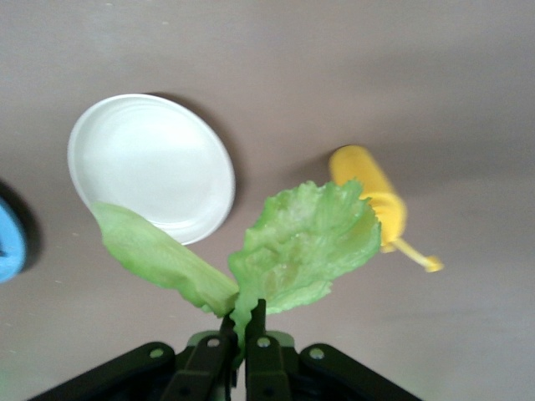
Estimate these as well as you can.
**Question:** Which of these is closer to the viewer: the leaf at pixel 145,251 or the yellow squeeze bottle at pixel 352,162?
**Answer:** The leaf.

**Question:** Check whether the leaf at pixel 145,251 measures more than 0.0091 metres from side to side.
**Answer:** Yep.

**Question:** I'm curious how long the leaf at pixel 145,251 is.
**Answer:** Roughly 0.075 metres.

